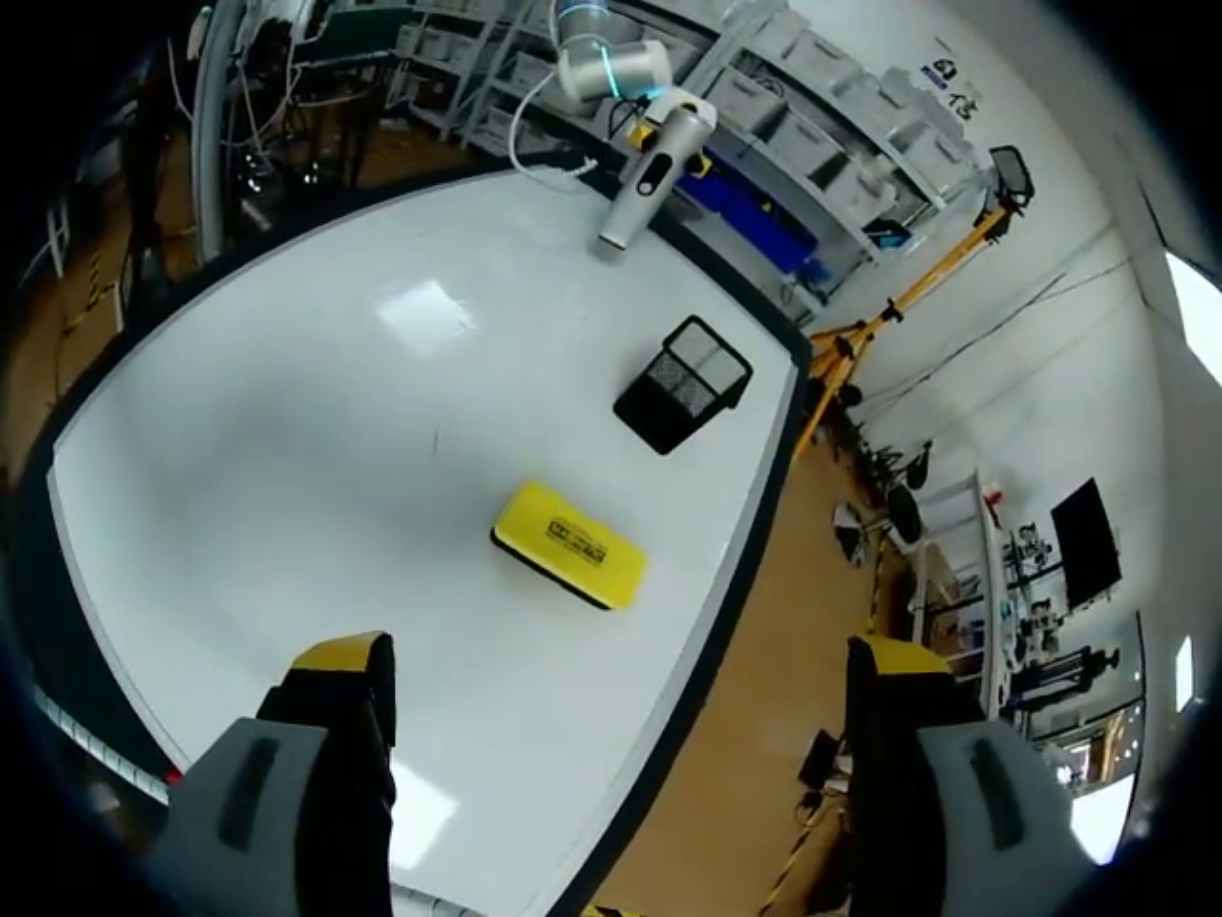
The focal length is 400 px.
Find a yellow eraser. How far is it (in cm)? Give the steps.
Location: (541, 526)
Opposite edges: (508, 506), (634, 590)
Apparent size = sqrt((634 - 508)^2 + (590 - 506)^2) = 151 px
Actual size ≈ 10.4 cm
Distance = focal length * actual size / apparent size = 400 * 10.4 / 151 = 27.5 cm
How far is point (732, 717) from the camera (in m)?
1.131
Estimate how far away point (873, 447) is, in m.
2.418
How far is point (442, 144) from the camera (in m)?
1.745
